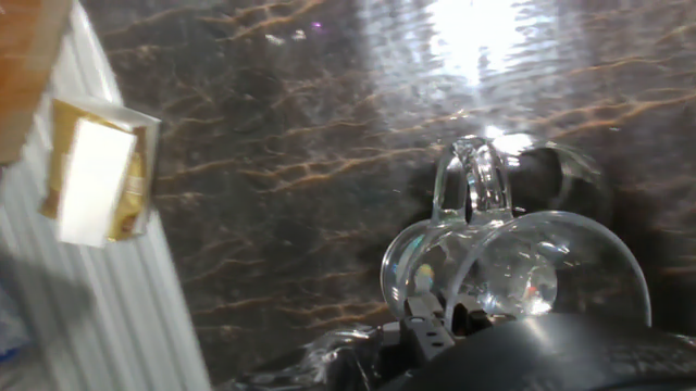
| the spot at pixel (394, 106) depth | 45.1 centimetres |
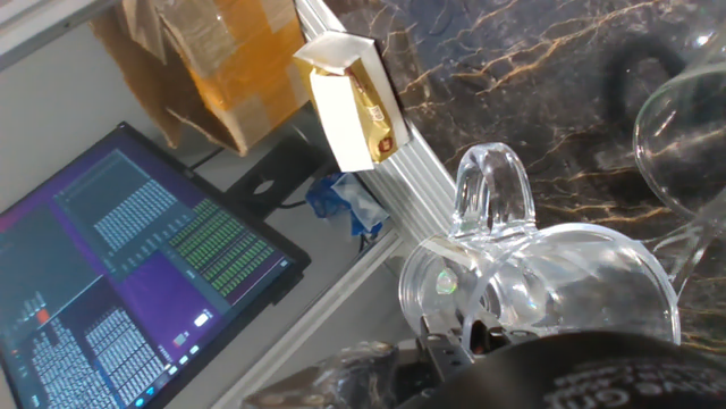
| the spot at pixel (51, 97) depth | 83.7 centimetres |
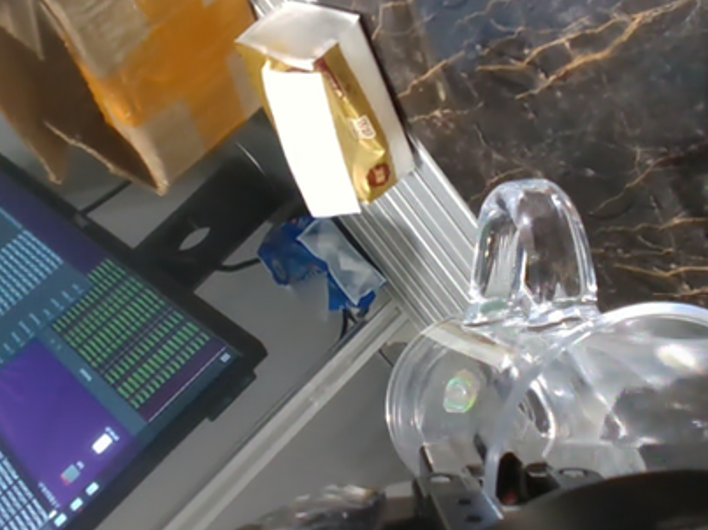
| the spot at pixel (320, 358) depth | 81.7 centimetres |
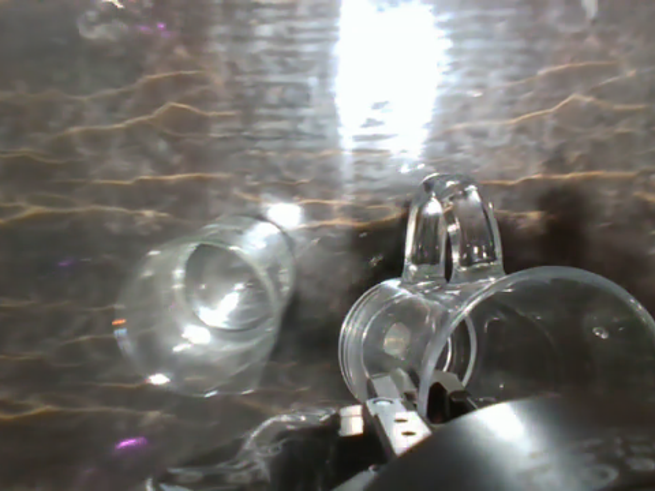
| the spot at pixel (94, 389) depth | 44.6 centimetres |
